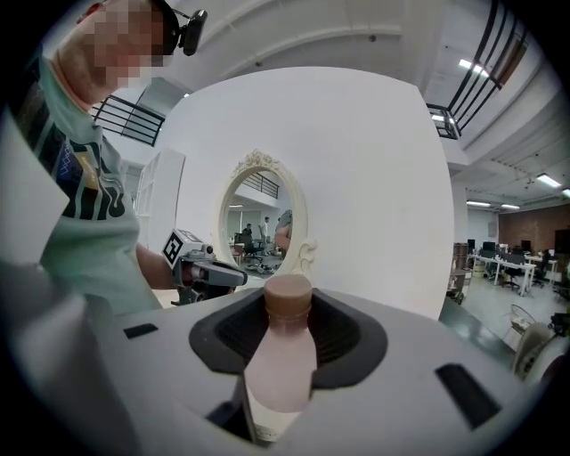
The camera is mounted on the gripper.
The spot at pixel (225, 147) — depth?
1) 162.3 cm
2) 701.0 cm
3) 337.3 cm
4) 78.1 cm
4
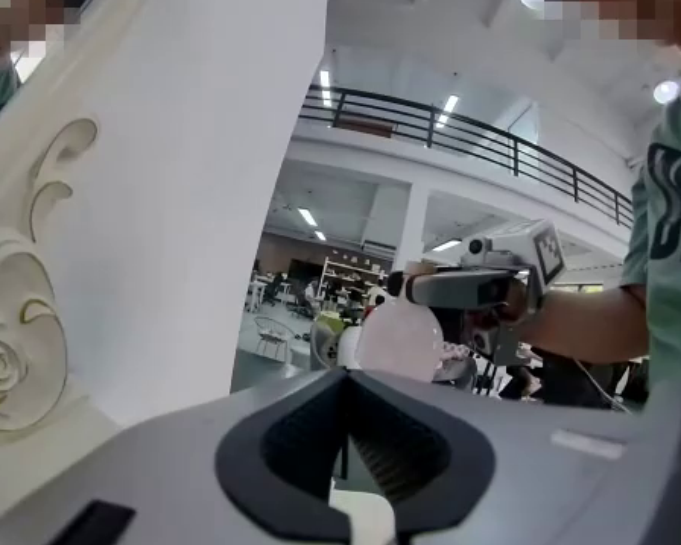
The bottle at (397, 339) — depth?
1) 19.5 cm
2) 9.2 cm
3) 4.4 cm
1
